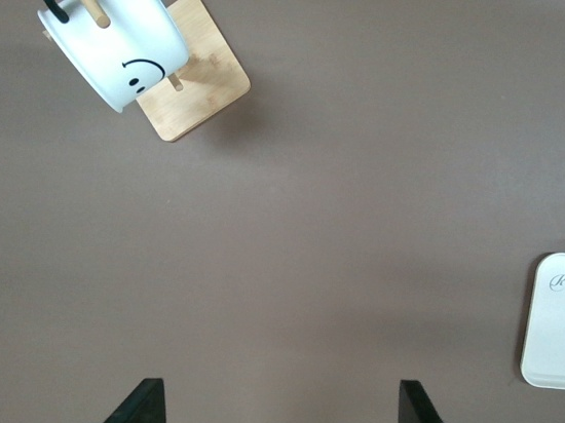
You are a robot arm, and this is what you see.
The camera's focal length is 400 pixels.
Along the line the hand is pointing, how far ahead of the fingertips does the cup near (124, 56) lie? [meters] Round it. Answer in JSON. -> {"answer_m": 0.18}
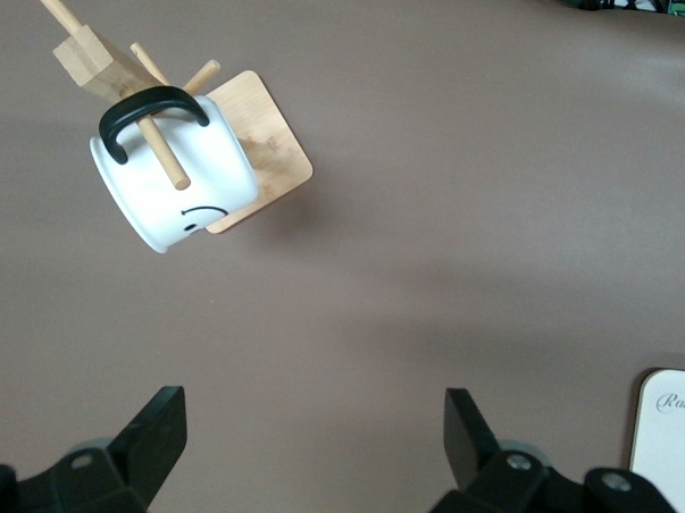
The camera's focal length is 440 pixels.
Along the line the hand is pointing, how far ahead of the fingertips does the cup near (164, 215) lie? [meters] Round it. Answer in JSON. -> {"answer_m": 0.14}
